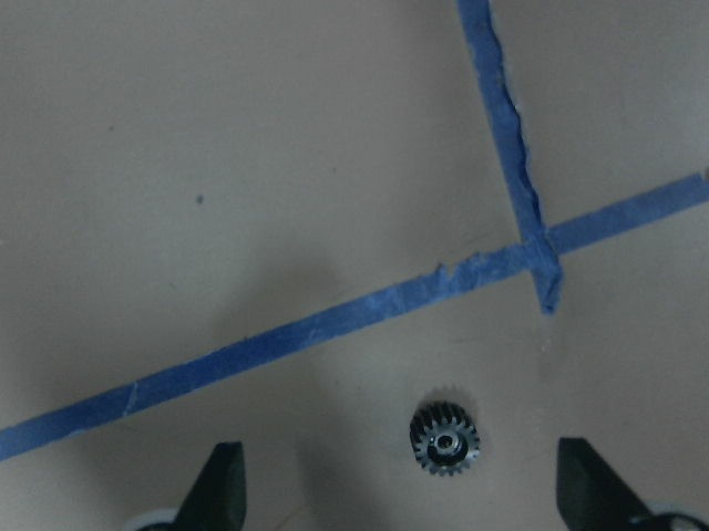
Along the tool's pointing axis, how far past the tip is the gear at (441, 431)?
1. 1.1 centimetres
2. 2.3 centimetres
1.

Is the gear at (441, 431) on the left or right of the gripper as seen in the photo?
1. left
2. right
2.

